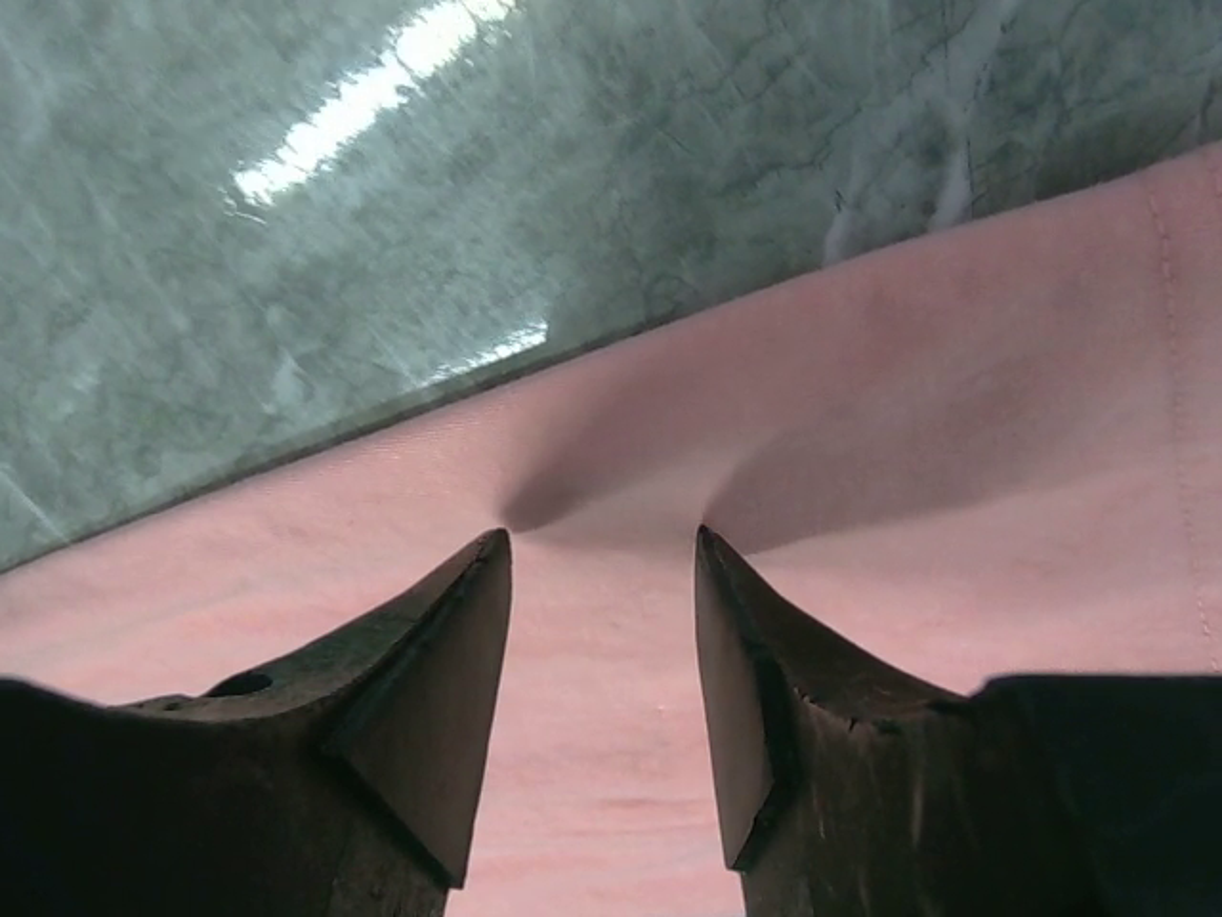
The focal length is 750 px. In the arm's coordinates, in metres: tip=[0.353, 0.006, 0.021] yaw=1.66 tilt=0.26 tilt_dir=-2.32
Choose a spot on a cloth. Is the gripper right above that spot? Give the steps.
Cloth: pixel (951, 434)
Spot straight below the gripper: (607, 521)
Error right in the picture ≈ 0.061 m
Error up in the picture ≈ 0.029 m
Picture right, in the arm's axes = (cos(yaw), sin(yaw)) = (cos(1.66), sin(1.66)) = (-0.089, 0.996)
Picture up, in the arm's axes = (-sin(yaw), cos(yaw)) = (-0.996, -0.089)
Move = error right · picture right + error up · picture up = 0.061 · (-0.089, 0.996) + 0.029 · (-0.996, -0.089) = (-0.034, 0.058) m
Goal = tip + move = (0.353, 0.006) + (-0.034, 0.058) = (0.319, 0.064) m
Length of the move = √((-0.034)² + 0.058²) = 0.067 m
Lined up (within 0.02 m)? 0.067 ≥ 0.02, so no
